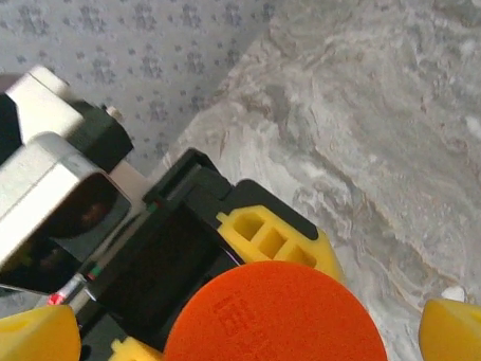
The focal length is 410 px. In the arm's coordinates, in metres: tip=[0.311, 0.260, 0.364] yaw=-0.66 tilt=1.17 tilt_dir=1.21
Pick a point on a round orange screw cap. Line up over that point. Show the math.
Round orange screw cap: at (275, 341)
Going straight down, the gripper lands at: (249, 322)
Offset right in the picture ≈ 0.008 m
Offset up in the picture ≈ -0.005 m
Picture right, in the arm's axes = (cos(yaw), sin(yaw)) = (cos(-0.66), sin(-0.66)) = (0.790, -0.613)
Picture up, in the arm's axes = (-sin(yaw), cos(yaw)) = (0.613, 0.790)
Move = offset right × picture right + offset up × picture up = 0.008 × (0.790, -0.613) + (-0.005) × (0.613, 0.790) = (0.003, -0.009) m
Target = tip + move = (0.311, 0.260) + (0.003, -0.009) = (0.314, 0.251) m
Distance to move = √(0.003² + (-0.009)²) = 0.009 m
Lined up before the move (within 0.02 m)? 0.009 < 0.02, so yes
